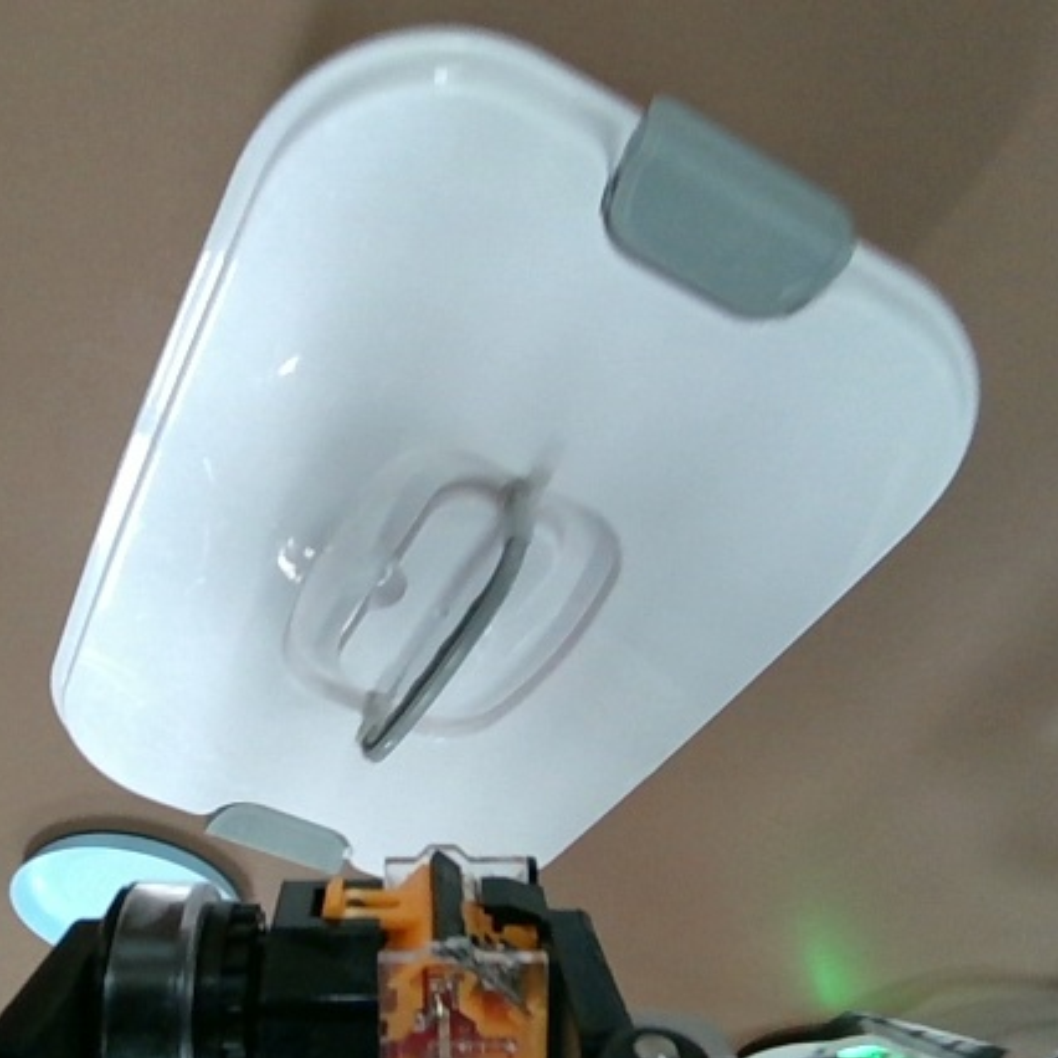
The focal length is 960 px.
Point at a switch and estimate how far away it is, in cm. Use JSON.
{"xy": [423, 1019], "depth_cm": 13.8}
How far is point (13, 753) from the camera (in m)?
0.664
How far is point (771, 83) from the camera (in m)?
0.365
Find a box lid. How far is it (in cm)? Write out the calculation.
Position in the image: (336, 448)
Edges: (174, 326), (758, 670)
Size in pixels = √((758 - 174)² + (670 - 326)²) = 678 px
Real size ≈ 23.3 cm
Depth = focal length · real size / size in pixels = 960 · 23.3 / 678 = 33.0 cm
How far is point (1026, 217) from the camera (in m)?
0.389
